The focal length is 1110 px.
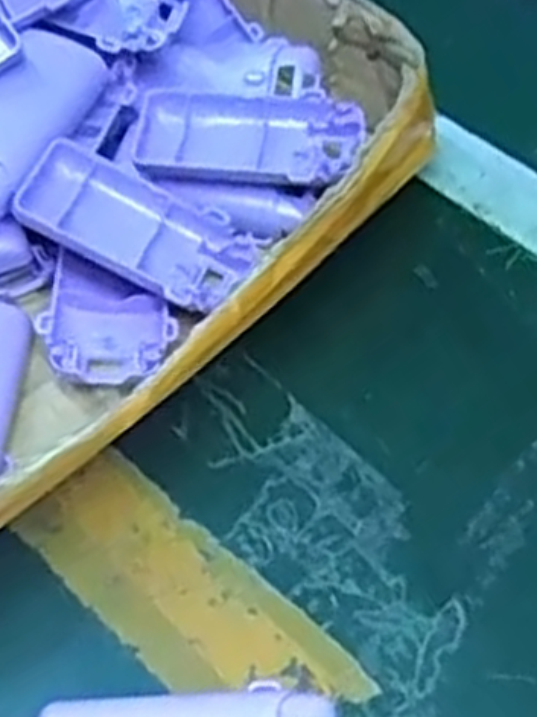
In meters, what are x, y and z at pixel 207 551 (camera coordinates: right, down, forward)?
(-0.021, 0.068, 0.395)

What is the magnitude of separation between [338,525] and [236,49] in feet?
0.773

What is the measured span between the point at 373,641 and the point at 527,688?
0.171 feet

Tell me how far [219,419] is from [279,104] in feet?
0.487

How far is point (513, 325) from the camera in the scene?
0.461m

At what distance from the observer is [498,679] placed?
363mm

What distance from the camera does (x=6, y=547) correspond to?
395mm

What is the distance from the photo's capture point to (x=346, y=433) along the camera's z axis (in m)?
0.426

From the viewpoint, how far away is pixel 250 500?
40.7 centimetres

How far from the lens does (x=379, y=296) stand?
46.7cm

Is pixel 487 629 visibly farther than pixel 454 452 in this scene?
No

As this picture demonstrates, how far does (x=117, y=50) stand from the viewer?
1.600 feet

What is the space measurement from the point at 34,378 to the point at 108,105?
13.2 cm

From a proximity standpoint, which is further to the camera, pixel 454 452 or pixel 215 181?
pixel 215 181

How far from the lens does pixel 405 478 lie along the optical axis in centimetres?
41.4

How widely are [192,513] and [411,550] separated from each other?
0.262ft

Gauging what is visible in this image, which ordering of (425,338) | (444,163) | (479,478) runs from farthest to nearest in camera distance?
(444,163)
(425,338)
(479,478)

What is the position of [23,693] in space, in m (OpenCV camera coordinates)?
(-0.079, 0.109, 0.362)

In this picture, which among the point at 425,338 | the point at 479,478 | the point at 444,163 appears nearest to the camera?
the point at 479,478

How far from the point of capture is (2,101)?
0.454 metres

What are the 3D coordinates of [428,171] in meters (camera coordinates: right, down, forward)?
(0.073, -0.085, 0.504)
